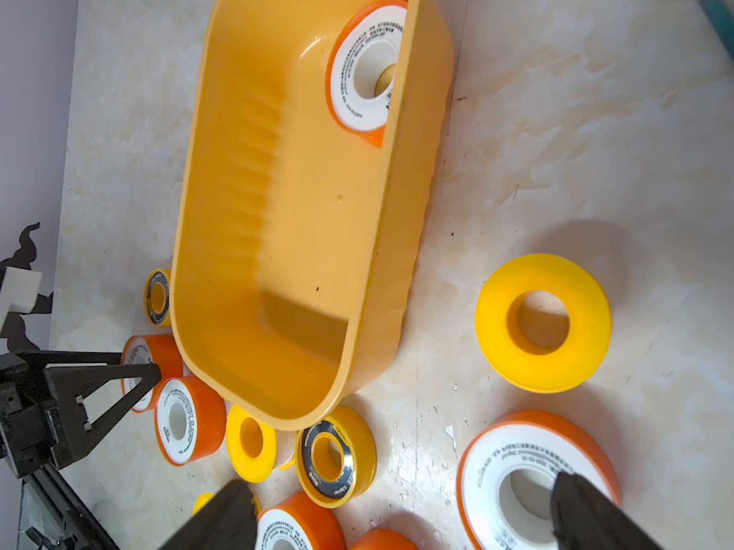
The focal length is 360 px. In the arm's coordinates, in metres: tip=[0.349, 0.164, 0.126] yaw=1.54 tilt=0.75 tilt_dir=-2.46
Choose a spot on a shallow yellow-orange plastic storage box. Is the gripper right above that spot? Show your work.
Shallow yellow-orange plastic storage box: at (303, 205)
Where the gripper would land: (509, 421)
Offset right in the picture ≈ -0.162 m
Offset up in the picture ≈ 0.128 m
Picture right, in the arm's axes = (cos(yaw), sin(yaw)) = (cos(1.54), sin(1.54)) = (0.031, 1.000)
Picture up, in the arm's axes = (-sin(yaw), cos(yaw)) = (-1.000, 0.031)
Move = offset right × picture right + offset up × picture up = -0.162 × (0.031, 1.000) + 0.128 × (-1.000, 0.031) = (-0.133, -0.158) m
New position = tip + move = (0.349, 0.164) + (-0.133, -0.158) = (0.216, 0.006) m
Length of the move = √((-0.133)² + (-0.158)²) = 0.207 m
Lined up (within 0.02 m)? 0.207 ≥ 0.02, so no
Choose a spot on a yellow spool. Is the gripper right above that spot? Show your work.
Yellow spool: at (534, 368)
Where the gripper would land: (509, 421)
Offset right in the picture ≈ 0.013 m
Offset up in the picture ≈ 0.024 m
Picture right, in the arm's axes = (cos(yaw), sin(yaw)) = (cos(1.54), sin(1.54)) = (0.031, 1.000)
Picture up, in the arm's axes = (-sin(yaw), cos(yaw)) = (-1.000, 0.031)
Move = offset right × picture right + offset up × picture up = 0.013 × (0.031, 1.000) + 0.024 × (-1.000, 0.031) = (-0.024, 0.014) m
New position = tip + move = (0.349, 0.164) + (-0.024, 0.014) = (0.325, 0.178) m
Length of the move = √((-0.024)² + 0.014²) = 0.028 m
Lined up (within 0.02 m)? 0.028 ≥ 0.02, so no
